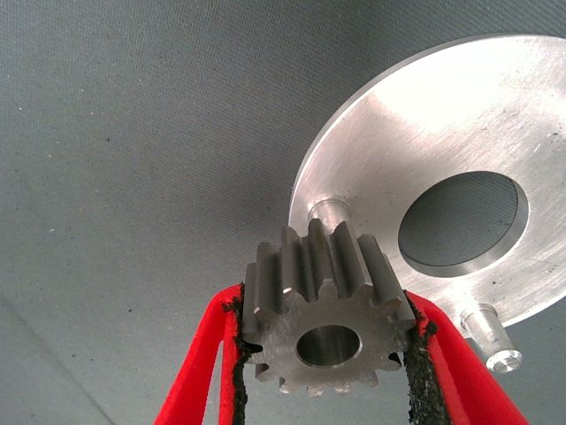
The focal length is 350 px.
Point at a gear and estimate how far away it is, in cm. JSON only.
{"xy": [329, 316], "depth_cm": 7.4}
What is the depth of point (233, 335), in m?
0.075
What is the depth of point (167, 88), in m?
0.109
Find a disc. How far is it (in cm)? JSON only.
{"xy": [472, 106], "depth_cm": 10.9}
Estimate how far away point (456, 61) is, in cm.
10.2
